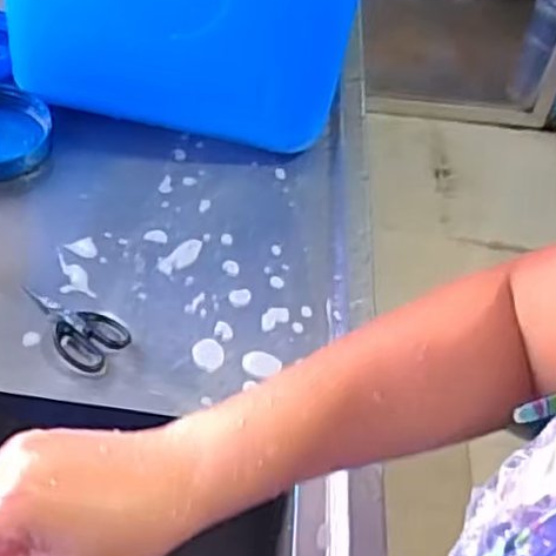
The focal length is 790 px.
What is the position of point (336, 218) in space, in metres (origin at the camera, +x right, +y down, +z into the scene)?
(0.053, -0.056, 0.736)

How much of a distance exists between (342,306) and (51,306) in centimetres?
23.8

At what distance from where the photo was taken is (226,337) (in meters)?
0.625

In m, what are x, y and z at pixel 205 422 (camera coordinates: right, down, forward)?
(-0.036, 0.070, 0.382)

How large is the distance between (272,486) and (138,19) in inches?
18.87

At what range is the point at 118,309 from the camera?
24.77 inches

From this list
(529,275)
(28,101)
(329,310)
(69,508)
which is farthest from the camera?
(28,101)

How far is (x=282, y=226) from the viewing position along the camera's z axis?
0.721 metres

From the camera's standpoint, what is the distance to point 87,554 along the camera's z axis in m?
0.330

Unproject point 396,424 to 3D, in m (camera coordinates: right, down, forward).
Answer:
(0.058, 0.073, 0.403)

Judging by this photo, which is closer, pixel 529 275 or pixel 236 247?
pixel 529 275

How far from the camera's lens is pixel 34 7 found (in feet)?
2.313

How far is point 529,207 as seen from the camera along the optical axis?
2.201 meters

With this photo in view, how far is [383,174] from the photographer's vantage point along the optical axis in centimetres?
213.7

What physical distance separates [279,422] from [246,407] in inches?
0.72

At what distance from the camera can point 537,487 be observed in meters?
0.292

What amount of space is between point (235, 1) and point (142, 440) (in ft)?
1.465

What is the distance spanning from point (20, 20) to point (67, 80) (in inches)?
2.72

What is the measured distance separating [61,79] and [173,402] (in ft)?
1.172

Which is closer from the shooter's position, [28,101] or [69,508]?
[69,508]

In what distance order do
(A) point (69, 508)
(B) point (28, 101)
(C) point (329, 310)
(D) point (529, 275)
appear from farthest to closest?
(B) point (28, 101), (C) point (329, 310), (D) point (529, 275), (A) point (69, 508)

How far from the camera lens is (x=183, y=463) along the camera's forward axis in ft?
1.190
